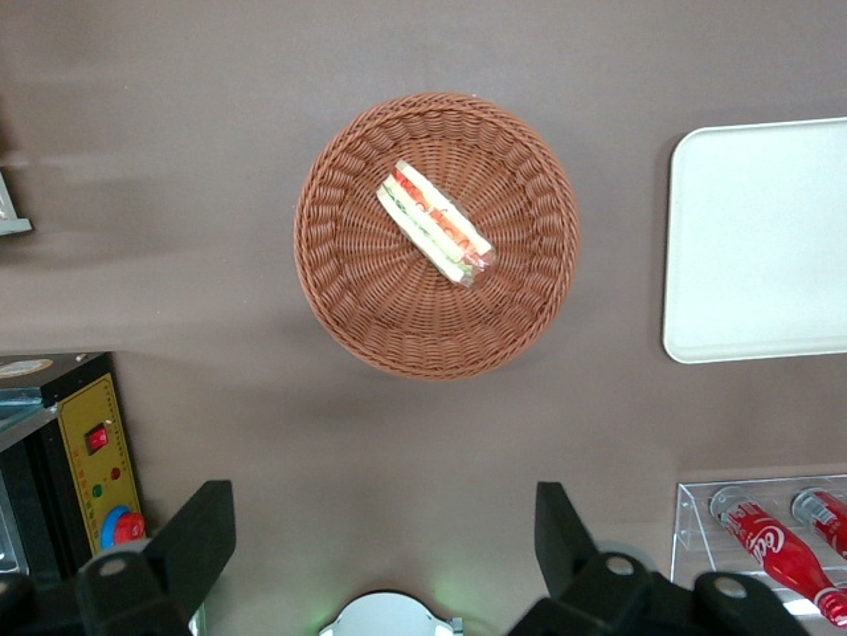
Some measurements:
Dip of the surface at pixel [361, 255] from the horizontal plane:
3°
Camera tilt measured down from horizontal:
76°
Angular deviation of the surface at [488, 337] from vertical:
38°
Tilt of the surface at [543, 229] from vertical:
29°
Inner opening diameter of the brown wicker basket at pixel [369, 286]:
27 cm
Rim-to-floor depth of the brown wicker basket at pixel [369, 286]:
5 cm
